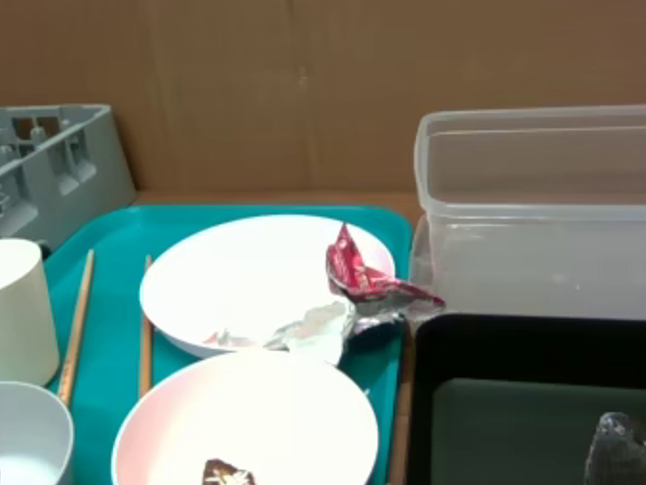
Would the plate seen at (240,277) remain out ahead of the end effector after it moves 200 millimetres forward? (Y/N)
Y.
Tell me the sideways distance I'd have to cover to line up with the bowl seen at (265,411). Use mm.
Left: 13 millimetres.
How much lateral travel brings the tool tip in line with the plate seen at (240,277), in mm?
Left: 40 millimetres.
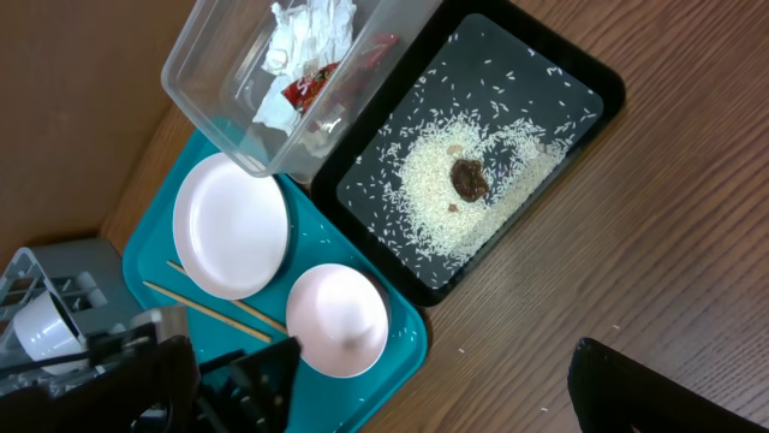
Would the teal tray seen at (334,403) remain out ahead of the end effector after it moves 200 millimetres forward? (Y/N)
Y.
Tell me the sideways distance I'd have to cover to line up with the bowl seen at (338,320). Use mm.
Left: 52 millimetres.
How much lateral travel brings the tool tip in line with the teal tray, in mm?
Left: 58 millimetres.
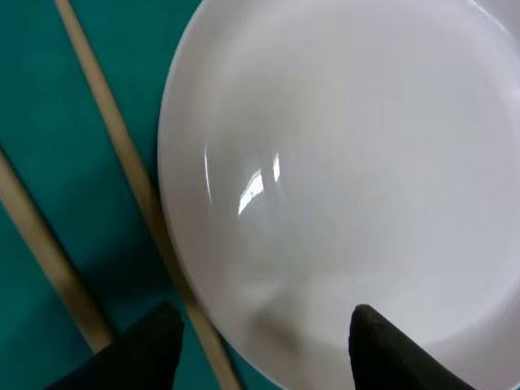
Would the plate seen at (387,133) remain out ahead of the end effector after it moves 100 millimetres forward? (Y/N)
N.
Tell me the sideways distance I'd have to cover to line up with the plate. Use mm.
Right: 51 millimetres.
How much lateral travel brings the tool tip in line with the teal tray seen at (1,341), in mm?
Left: 86 millimetres.
